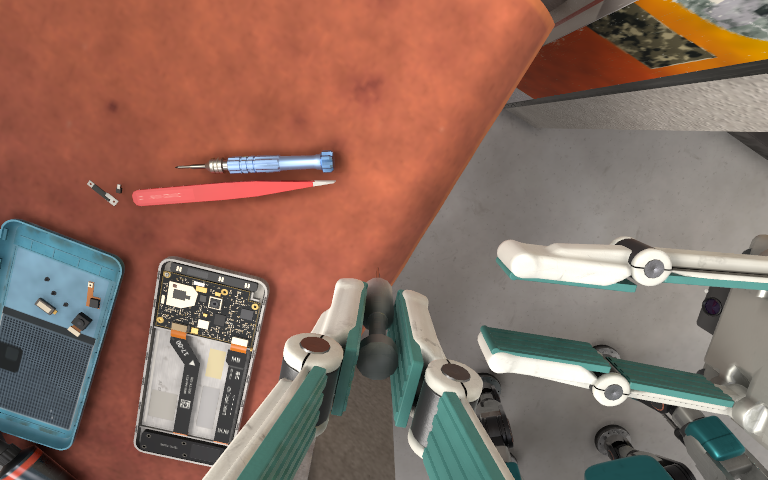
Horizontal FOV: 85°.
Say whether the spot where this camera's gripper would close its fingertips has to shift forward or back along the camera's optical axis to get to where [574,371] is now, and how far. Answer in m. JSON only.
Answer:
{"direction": "forward", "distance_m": 0.029}

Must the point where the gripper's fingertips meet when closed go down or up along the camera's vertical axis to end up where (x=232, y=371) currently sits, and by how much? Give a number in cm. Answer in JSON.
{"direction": "down", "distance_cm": 5.5}

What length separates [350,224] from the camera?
0.877 feet

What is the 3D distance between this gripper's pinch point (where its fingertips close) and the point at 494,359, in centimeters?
6.4

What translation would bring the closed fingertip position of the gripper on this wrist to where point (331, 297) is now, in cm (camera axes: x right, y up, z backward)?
(-3.2, -0.3, -11.3)

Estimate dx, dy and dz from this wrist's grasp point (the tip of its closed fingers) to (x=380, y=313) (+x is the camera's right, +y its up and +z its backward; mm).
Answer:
(1, 6, -2)

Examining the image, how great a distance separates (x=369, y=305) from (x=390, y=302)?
0.42 inches

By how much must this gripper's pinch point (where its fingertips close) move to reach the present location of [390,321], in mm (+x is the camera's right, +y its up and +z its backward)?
(5, 1, -6)

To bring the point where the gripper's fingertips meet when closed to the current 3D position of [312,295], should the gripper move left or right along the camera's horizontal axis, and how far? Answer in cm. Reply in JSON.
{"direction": "left", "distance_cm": 4.5}

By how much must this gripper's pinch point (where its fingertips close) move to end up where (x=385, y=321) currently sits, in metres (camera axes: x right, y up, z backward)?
(0.003, 0.003, -0.001)

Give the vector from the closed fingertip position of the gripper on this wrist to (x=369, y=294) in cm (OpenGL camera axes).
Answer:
(-0.4, 1.1, -1.6)

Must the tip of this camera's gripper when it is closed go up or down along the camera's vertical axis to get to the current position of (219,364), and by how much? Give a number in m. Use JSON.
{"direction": "down", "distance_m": 0.050}

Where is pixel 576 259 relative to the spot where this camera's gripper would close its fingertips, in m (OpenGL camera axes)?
(0.088, 0.027, -0.019)

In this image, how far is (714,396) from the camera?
205 mm

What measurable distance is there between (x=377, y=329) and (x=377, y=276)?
6.3cm

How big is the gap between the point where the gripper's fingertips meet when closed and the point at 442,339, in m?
0.996

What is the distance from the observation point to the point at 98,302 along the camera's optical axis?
278 millimetres

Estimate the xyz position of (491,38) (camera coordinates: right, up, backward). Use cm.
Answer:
(6.1, 11.5, -24.2)

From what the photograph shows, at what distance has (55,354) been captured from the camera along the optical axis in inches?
11.40
